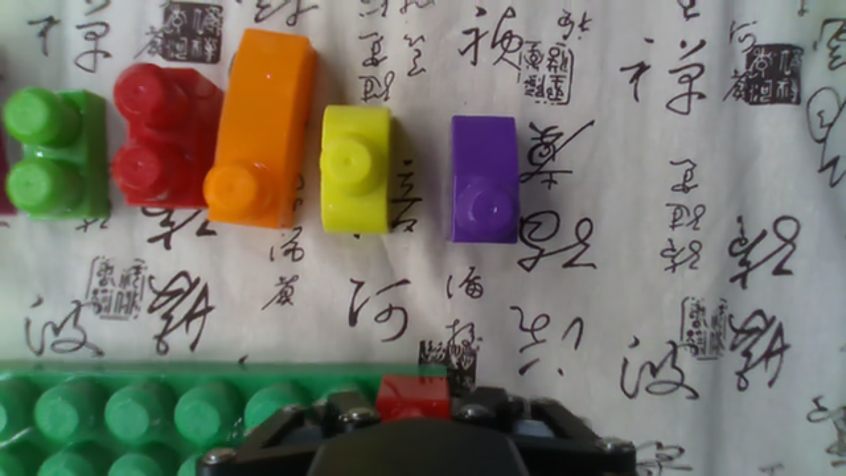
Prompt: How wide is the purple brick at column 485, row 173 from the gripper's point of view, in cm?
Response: The purple brick at column 485, row 173: about 3.0 cm.

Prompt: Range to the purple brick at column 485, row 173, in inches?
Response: The depth is 10.8 in.

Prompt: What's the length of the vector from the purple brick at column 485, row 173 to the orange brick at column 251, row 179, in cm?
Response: Somewhere around 10.3 cm.

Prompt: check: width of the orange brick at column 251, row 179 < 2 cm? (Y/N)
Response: N

